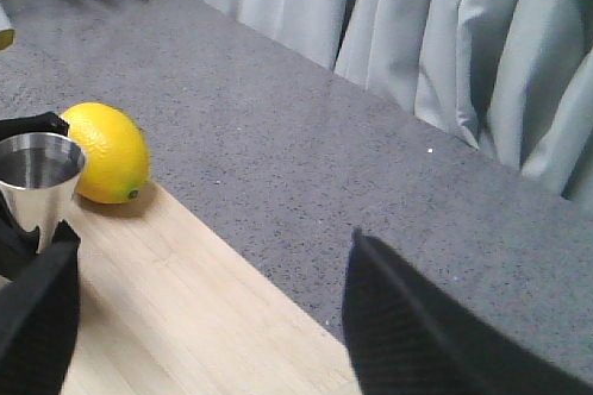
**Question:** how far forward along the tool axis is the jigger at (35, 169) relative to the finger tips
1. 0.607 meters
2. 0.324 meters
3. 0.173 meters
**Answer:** 3.

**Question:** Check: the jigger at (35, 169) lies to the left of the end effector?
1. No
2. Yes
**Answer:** 2.

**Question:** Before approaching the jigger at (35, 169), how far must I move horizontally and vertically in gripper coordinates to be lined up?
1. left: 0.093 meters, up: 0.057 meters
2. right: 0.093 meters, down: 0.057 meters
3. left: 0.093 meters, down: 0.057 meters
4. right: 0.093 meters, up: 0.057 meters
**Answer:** 3.

